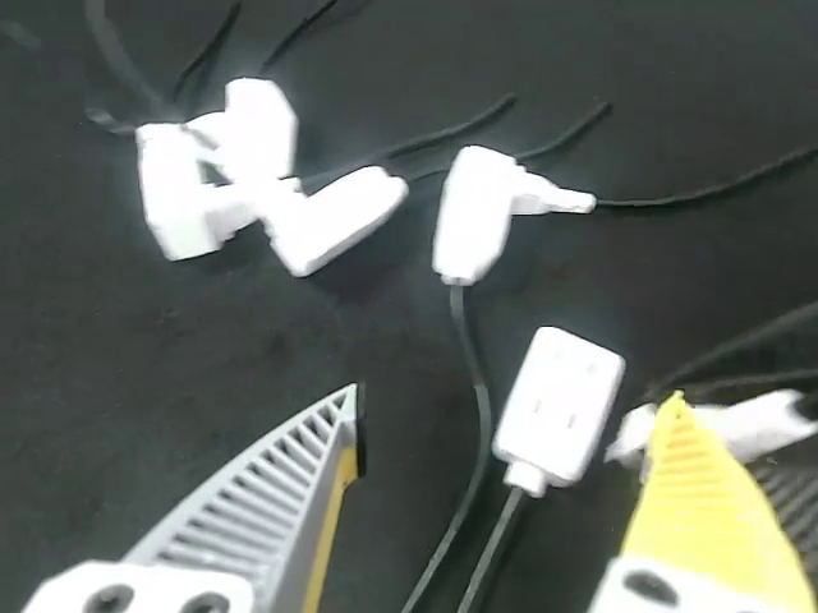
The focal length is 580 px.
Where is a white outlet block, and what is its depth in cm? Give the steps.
Position in the image: (564, 402)
Opposite edges: (525, 488), (585, 340)
Size in the image = √((585 - 525)² + (488 - 340)²) = 160 px
Actual size ≈ 5.6 cm
Depth = focal length × actual size / size in the image = 580 × 5.6 / 160 = 20.3 cm
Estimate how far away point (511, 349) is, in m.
0.23
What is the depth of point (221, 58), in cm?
30.9
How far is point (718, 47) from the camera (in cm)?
30.9
